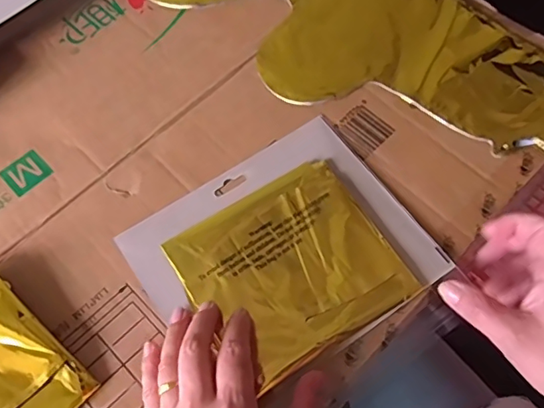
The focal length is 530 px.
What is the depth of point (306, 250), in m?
0.388
